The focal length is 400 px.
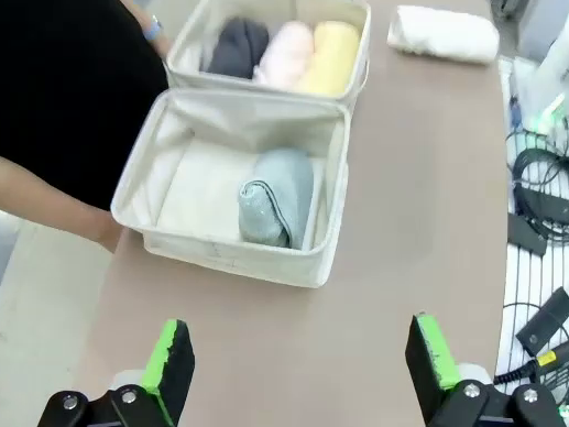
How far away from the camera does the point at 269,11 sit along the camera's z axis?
657 mm

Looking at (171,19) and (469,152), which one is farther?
(171,19)

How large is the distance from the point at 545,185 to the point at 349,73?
0.529 meters

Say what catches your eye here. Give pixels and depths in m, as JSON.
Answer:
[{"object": "yellow roll", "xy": [336, 57], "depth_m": 0.599}]

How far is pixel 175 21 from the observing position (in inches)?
80.49

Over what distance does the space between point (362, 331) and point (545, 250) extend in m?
0.461

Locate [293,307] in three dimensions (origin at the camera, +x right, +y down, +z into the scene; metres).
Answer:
(0.012, 0.130, 0.542)

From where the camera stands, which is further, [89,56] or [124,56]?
[124,56]

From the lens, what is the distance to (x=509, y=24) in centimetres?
202.8

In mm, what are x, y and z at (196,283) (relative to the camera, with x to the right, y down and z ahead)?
(-128, 101, 562)

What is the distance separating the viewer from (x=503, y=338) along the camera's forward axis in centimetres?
64.0

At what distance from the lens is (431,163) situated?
62.3 cm

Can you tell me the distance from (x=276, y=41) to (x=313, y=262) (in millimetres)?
400

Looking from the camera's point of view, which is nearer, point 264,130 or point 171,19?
point 264,130

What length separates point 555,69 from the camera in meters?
0.716

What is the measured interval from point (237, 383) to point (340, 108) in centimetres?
39.4

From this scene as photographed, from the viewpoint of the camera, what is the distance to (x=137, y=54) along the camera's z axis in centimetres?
61.1

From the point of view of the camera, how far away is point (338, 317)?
0.534 metres
